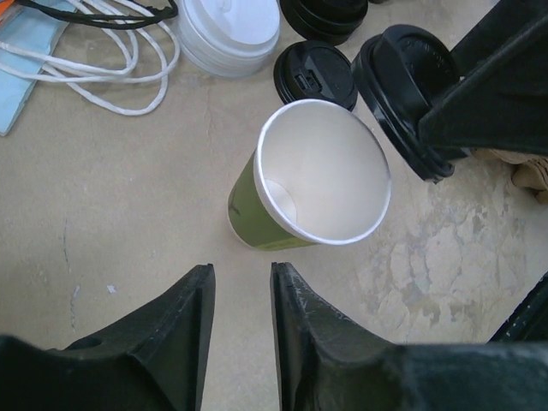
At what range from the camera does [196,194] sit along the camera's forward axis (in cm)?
29.2

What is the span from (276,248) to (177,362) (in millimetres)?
198

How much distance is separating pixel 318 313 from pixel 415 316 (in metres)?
0.289

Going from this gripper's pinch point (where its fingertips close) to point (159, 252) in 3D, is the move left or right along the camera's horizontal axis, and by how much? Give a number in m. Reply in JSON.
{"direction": "left", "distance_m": 0.073}

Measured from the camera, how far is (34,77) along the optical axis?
0.251m

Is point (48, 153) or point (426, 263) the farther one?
point (426, 263)

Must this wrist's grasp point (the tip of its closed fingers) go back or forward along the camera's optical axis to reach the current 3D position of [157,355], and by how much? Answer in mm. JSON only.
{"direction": "back", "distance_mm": 84}

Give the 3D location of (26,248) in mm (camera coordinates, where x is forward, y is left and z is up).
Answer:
(236, 164, -29)

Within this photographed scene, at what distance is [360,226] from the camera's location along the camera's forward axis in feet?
0.731

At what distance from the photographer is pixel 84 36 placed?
0.953 ft

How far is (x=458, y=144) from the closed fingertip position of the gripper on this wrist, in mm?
105

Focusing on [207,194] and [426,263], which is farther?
[426,263]

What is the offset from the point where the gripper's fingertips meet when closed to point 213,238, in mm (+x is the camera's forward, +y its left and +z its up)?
(140, 35, 0)

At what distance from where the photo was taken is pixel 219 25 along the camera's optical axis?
0.945 feet

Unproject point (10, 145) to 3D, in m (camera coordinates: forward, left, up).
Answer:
(0.249, 0.184, 0.042)

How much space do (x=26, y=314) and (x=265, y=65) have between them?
28.3 centimetres

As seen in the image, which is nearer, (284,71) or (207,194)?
(207,194)

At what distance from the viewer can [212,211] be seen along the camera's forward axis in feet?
0.964

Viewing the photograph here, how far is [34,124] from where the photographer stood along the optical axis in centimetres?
25.9

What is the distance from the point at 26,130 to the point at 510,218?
19.27 inches

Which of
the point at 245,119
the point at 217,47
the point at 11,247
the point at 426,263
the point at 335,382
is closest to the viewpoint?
the point at 335,382

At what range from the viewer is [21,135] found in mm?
254

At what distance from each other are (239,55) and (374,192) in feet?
0.538

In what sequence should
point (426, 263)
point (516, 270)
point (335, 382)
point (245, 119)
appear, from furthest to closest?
point (516, 270)
point (426, 263)
point (245, 119)
point (335, 382)

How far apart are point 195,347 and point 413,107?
5.41 inches

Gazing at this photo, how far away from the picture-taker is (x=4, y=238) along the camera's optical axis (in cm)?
23.3

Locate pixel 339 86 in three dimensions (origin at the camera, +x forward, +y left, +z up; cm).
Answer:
(36.3, -6.4, 11.6)
